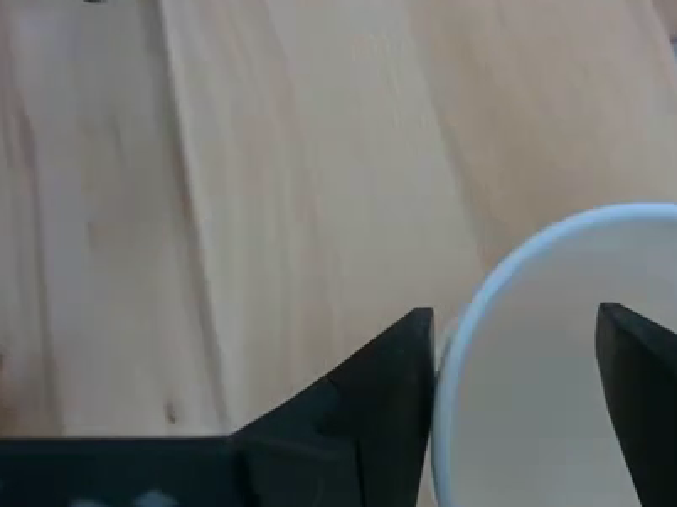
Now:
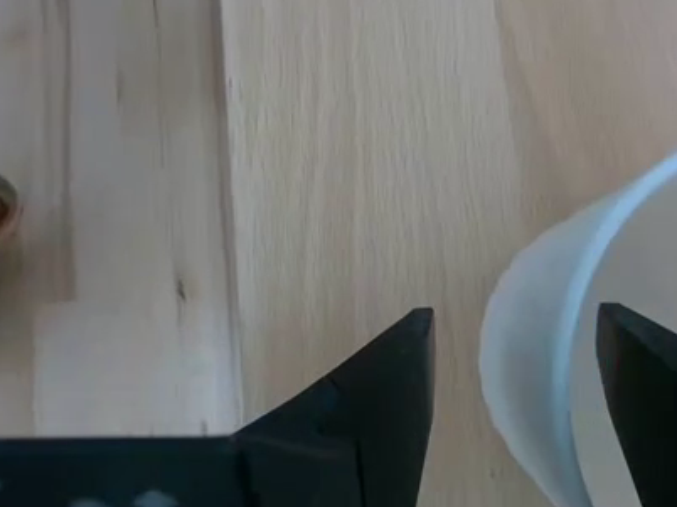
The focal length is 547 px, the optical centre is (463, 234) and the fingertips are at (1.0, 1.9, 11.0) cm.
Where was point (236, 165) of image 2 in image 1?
[214, 286]
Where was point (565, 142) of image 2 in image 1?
[512, 217]
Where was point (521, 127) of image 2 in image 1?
[473, 212]
